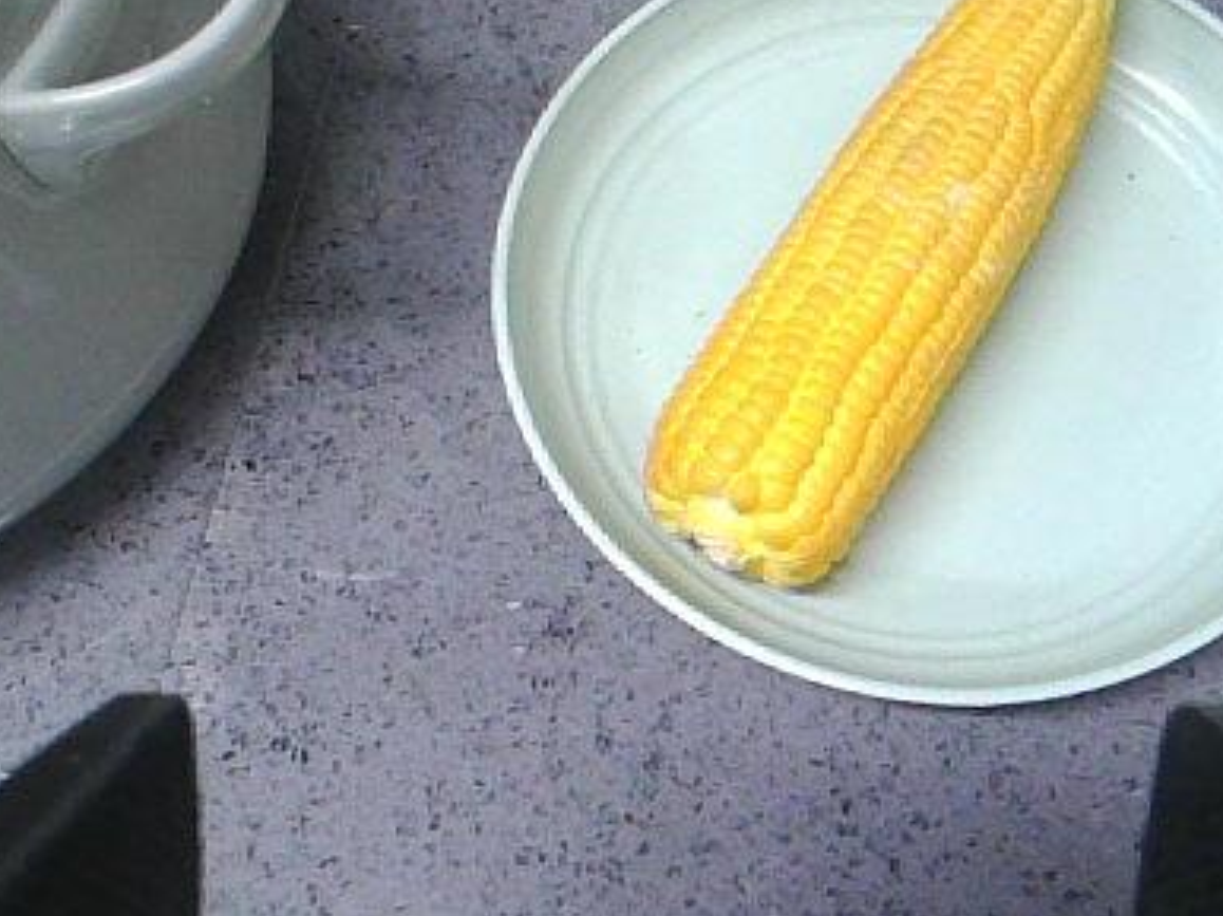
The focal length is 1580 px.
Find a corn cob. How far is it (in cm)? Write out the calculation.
Pixel: (790, 426)
Opposite edges: (823, 177), (1002, 291)
Apparent size = √((1002 - 823)² + (291 - 177)²) = 212 px
Physical size ≈ 4.5 cm
Depth = focal length · physical size / apparent size = 1580 · 4.5 / 212 = 33.5 cm
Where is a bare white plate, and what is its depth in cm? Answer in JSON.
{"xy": [1148, 442], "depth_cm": 35.0}
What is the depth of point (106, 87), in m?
0.256
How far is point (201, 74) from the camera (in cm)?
26.0
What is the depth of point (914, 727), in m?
0.334
